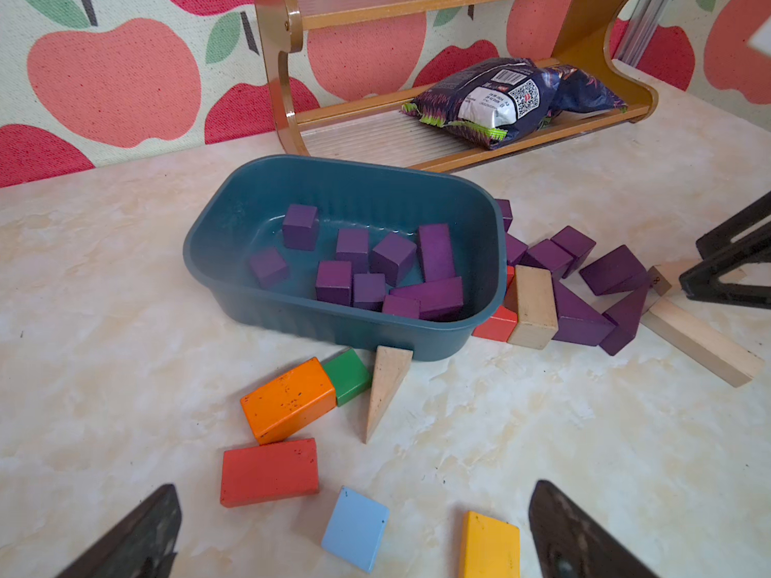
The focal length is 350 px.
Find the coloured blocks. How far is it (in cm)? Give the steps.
Location: (287, 399)
Edge pixels: (249, 425), (330, 380)
Apparent size = sqrt((330 - 249)^2 + (425 - 380)^2) = 93 px
True size ≈ 5.8 cm
Distance from the camera = focal length * true size / apparent size = 350 * 5.8 / 93 = 21.8 cm
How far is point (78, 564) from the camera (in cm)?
6.8
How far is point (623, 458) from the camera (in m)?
0.234
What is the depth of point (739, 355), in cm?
26.0
